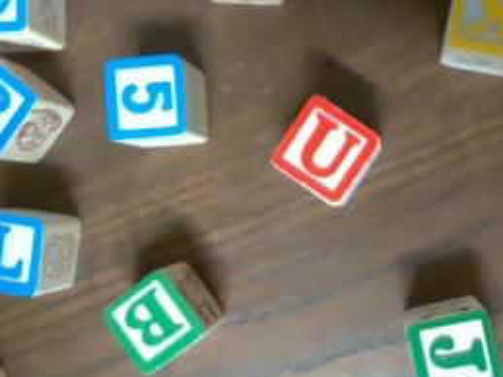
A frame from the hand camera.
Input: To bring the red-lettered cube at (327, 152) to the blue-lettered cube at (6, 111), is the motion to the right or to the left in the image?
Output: left
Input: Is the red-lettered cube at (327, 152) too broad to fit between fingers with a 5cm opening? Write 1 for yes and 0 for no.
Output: 0
